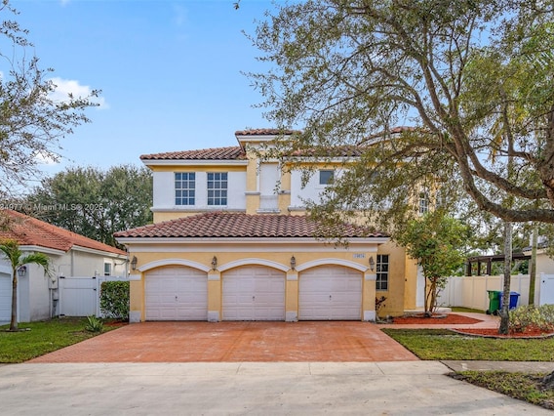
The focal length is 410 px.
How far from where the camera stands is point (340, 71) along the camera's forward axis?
8.50 m

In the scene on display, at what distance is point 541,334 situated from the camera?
13.0m

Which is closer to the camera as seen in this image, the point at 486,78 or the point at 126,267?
the point at 486,78

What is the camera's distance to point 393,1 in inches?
283

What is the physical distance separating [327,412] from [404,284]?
1255cm

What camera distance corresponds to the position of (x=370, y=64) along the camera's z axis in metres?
8.49

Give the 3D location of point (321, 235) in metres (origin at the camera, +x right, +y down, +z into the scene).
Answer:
(1.18, 0.74, 10.94)

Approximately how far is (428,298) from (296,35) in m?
14.6

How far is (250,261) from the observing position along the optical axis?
53.2 feet

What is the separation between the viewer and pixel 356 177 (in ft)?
32.6

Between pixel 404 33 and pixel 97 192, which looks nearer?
pixel 404 33

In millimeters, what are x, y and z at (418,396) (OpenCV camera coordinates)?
(2484, 3301, 7135)

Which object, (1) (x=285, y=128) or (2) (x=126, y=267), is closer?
(1) (x=285, y=128)

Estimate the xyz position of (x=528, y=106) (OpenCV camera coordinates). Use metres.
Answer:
(4.62, -1.86, 7.44)

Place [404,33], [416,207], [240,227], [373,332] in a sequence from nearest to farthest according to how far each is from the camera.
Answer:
[404,33] < [416,207] < [373,332] < [240,227]

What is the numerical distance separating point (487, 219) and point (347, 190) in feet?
14.6

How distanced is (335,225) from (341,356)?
3.31m

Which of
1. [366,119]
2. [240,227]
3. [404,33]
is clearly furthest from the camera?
[240,227]

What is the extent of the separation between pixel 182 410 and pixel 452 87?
7.66 m

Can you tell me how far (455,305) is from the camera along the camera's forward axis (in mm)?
23989

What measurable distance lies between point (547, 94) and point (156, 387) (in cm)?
872

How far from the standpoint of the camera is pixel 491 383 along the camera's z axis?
7.76 m

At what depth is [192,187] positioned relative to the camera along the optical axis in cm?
2016
